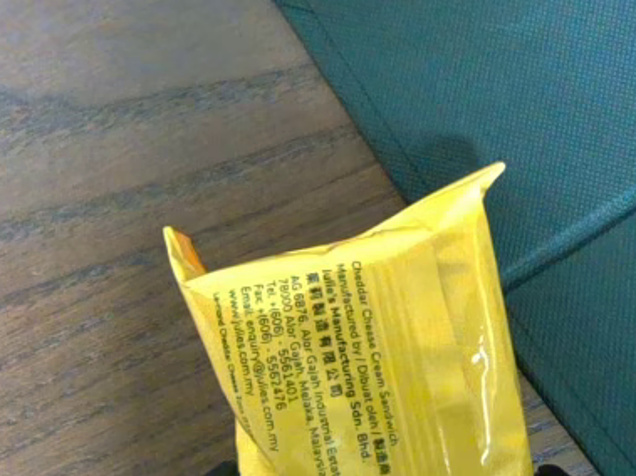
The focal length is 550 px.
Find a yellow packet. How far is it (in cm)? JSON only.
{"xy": [354, 331], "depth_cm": 8.1}
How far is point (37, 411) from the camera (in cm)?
10.7
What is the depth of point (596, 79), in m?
0.112
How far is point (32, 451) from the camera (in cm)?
10.7
